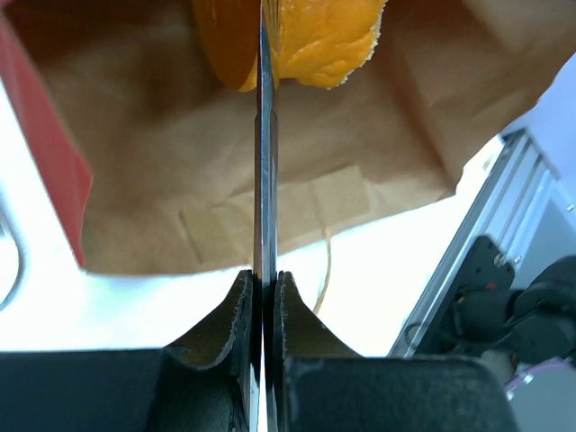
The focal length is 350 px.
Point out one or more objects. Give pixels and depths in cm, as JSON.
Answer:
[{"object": "fork", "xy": [266, 180], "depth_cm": 12.6}, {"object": "bread", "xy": [315, 36], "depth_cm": 18.1}]

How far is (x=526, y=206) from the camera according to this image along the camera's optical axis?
47.8 cm

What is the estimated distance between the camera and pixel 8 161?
22.9cm

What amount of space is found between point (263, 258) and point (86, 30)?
0.23 metres

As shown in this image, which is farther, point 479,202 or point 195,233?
point 479,202

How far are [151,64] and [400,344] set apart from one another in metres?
0.33

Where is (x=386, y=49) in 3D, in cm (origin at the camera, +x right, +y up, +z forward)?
(7.8, 14.1, 29.2)

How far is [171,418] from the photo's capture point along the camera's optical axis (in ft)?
0.12

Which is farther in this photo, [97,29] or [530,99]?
[97,29]

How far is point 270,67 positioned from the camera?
0.441 ft

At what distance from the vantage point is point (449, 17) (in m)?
0.23

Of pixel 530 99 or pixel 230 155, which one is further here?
pixel 230 155

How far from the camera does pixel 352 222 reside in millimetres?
286

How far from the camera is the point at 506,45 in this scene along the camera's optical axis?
0.20 meters

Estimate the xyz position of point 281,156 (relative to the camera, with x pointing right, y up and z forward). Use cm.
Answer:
(-1.0, 5.2, 29.0)

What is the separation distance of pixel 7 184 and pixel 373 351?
31.9 centimetres

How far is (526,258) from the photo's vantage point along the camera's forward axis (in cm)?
45.7

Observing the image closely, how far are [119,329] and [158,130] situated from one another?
0.480 feet
